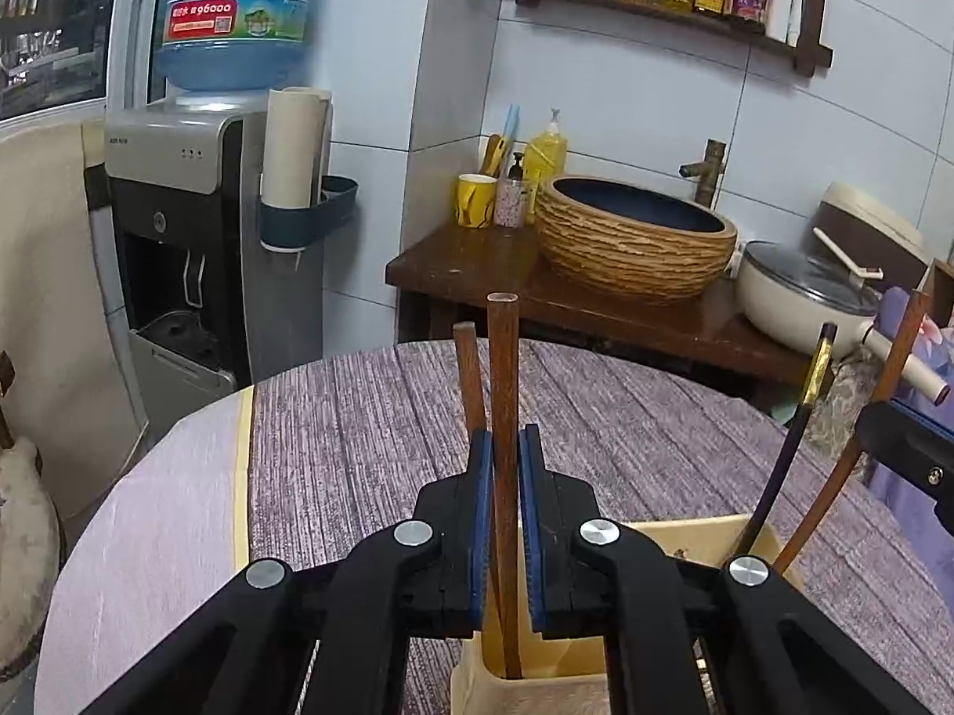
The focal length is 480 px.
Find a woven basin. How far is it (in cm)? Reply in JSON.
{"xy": [632, 245], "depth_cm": 70.5}
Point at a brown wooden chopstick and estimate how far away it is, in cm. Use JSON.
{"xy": [503, 379], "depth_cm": 11.7}
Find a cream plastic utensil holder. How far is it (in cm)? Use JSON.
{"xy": [534, 703], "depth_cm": 13.3}
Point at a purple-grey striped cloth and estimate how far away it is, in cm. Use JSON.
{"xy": [363, 441], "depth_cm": 40.8}
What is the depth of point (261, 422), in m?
0.40
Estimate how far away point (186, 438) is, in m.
0.35
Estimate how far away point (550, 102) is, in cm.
103.6
